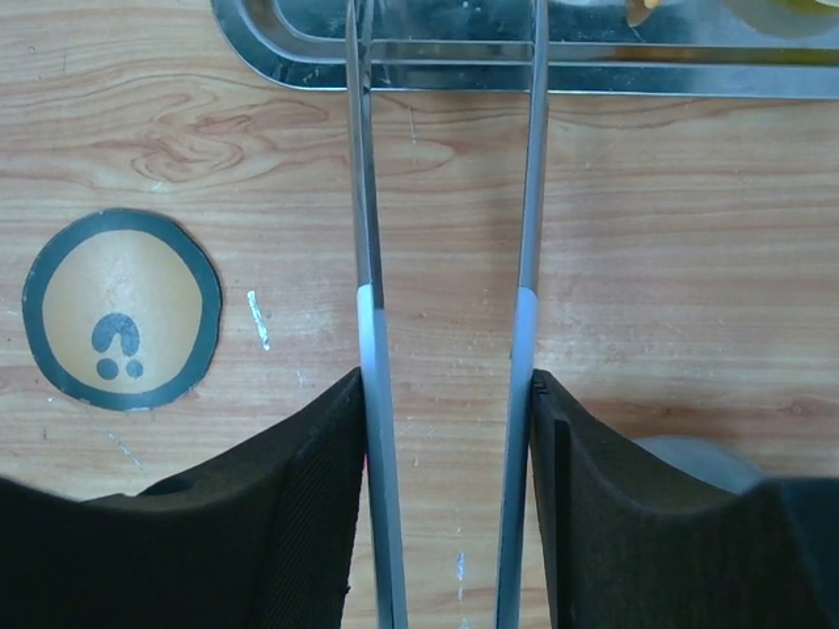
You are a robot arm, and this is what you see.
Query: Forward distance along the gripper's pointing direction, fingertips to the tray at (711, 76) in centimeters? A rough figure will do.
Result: Moving straight along its axis, the tool tip reaches the level of the tray at (711, 76) after 12 cm.
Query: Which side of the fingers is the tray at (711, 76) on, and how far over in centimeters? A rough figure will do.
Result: Relative to the jaws, the side-to-side position of the tray at (711, 76) is 9 cm to the right.
